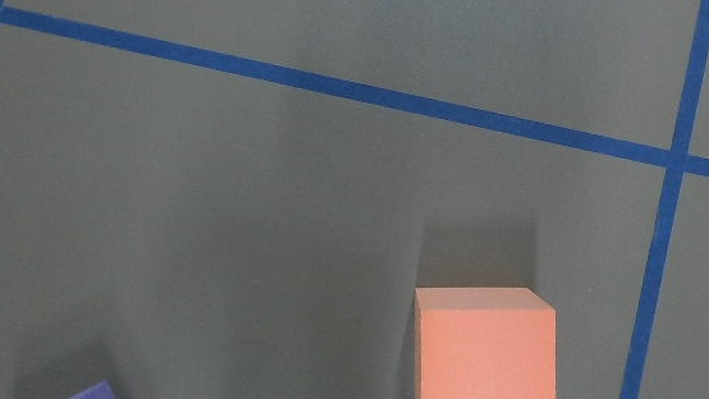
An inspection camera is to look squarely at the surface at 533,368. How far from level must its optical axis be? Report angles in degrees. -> 88
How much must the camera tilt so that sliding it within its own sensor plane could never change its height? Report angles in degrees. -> 4
